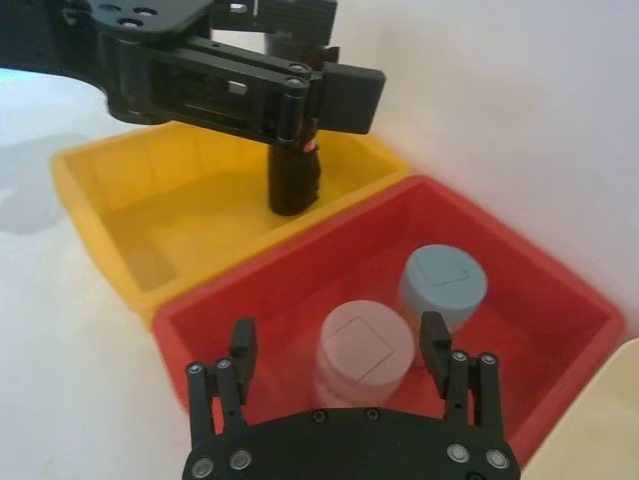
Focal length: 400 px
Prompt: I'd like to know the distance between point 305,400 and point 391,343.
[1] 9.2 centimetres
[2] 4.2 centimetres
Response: [1] 9.2 centimetres

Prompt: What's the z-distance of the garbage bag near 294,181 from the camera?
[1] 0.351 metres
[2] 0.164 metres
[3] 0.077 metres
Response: [1] 0.351 metres

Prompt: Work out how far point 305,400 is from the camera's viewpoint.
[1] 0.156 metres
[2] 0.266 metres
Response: [2] 0.266 metres

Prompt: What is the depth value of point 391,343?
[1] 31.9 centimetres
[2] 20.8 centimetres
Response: [2] 20.8 centimetres

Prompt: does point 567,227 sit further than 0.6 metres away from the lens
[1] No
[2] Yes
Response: [1] No

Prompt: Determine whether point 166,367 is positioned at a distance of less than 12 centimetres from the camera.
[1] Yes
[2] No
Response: [2] No

